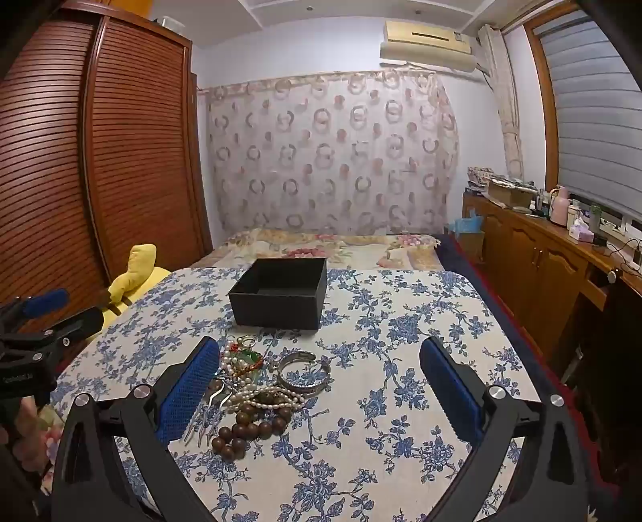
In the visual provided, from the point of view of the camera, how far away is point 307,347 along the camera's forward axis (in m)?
0.31

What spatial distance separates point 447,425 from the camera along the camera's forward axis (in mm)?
186

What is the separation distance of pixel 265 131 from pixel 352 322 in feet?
7.05

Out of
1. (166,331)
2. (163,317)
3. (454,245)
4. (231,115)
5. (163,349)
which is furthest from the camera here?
(231,115)

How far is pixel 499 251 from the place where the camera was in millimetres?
1423

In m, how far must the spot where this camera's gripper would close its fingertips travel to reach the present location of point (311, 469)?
0.14

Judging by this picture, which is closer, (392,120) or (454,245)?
(454,245)

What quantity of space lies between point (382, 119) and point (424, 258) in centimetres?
137.3

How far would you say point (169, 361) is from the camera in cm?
28.4

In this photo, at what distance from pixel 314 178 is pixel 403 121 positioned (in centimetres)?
95.9

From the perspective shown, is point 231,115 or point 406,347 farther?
point 231,115

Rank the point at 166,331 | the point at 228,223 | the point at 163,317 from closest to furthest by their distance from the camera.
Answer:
the point at 166,331 < the point at 163,317 < the point at 228,223

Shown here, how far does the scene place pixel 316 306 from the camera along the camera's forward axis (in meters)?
0.33

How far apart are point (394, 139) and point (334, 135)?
0.53 meters

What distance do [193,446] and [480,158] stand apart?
2.60m

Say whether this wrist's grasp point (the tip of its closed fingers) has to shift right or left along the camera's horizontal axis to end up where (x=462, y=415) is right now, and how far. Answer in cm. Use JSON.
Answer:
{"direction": "right", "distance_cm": 4.7}

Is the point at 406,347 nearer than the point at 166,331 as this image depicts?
Yes

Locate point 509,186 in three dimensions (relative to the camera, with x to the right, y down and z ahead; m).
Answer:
(1.275, -0.565, 1.229)

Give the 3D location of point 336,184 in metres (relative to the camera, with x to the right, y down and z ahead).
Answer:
(0.145, -0.767, 2.102)

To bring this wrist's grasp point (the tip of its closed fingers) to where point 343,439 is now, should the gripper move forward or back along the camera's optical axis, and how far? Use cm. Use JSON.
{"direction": "forward", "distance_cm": 6.3}

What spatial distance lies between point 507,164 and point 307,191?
1.84 m

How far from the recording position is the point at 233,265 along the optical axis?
118.0cm

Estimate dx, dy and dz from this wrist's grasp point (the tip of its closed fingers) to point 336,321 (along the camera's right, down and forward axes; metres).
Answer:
(0.023, 0.038, 0.232)

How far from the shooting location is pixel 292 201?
220.2 cm

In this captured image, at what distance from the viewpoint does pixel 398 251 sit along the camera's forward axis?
1311 mm

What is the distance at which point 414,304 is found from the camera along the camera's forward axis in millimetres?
381

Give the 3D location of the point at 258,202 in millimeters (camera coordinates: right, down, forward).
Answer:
(-579, -648, 2236)
